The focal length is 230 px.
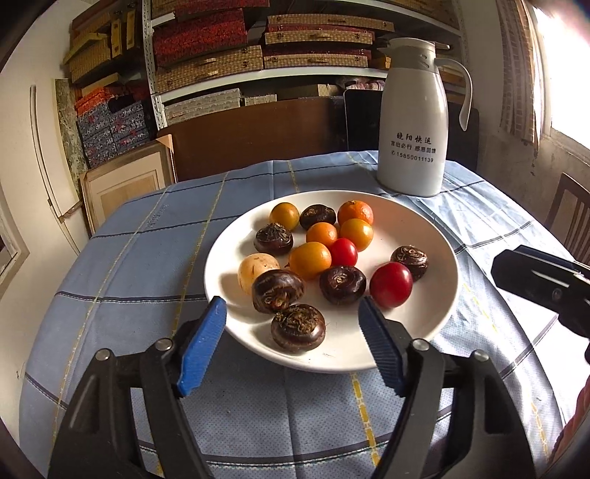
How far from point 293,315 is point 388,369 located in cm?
9.6

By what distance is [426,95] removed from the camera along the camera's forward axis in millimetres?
268

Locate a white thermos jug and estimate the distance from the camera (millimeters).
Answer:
[413, 122], 298 millimeters

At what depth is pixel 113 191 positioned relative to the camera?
36.16 inches

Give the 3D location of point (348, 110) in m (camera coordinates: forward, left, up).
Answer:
(0.925, -0.268, 0.629)

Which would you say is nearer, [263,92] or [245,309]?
[245,309]

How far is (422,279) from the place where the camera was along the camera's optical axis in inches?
7.99

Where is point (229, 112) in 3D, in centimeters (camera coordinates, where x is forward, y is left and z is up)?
(93.5, 30.2, 62.6)

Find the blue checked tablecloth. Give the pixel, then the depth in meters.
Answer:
(148,258), 0.289 meters

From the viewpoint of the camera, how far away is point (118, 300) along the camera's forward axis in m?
0.223

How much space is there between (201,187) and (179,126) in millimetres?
720

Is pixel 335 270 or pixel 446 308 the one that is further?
pixel 335 270

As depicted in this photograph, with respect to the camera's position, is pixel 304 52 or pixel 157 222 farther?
pixel 304 52

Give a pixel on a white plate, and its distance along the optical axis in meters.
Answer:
(439,236), 0.217 meters

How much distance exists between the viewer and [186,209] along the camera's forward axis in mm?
404

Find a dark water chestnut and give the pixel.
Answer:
(278,289)

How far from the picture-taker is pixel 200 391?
144 mm

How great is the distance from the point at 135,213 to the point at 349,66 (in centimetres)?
113.8

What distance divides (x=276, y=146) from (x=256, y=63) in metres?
0.444

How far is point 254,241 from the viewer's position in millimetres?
259

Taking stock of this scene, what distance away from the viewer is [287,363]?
128 millimetres
